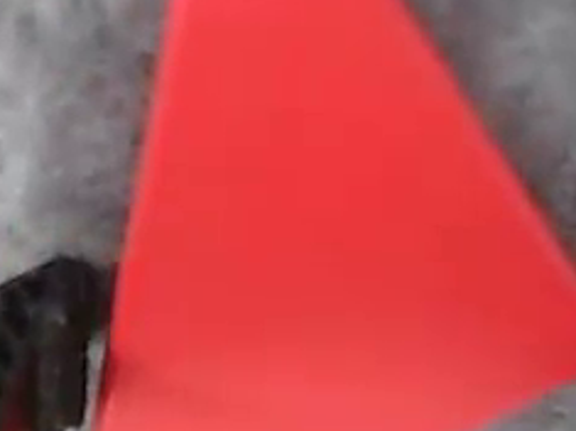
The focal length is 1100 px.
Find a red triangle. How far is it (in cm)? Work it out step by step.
Position in the image: (349, 290)
Opposite edges: (137, 186), (567, 263)
Apparent size = √((567 - 137)² + (263 - 186)²) = 437 px
True size ≈ 4.1 cm
Distance = focal length × true size / apparent size = 1100 × 4.1 / 437 = 10.3 cm
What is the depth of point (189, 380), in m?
0.11
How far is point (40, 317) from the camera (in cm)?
10.6
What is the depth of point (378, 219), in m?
0.10
